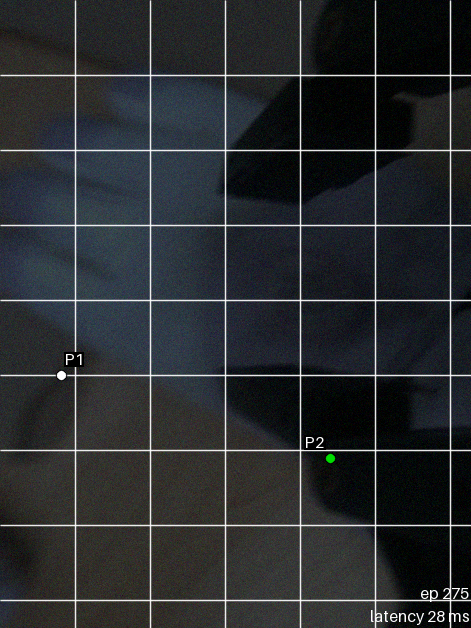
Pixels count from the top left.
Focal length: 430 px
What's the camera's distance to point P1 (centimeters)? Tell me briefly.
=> The depth is 19.4 cm.
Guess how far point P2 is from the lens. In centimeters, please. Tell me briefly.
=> Approximately 6.7 cm.
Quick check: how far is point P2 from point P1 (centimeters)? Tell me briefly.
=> About 15.9 cm, straight-line.
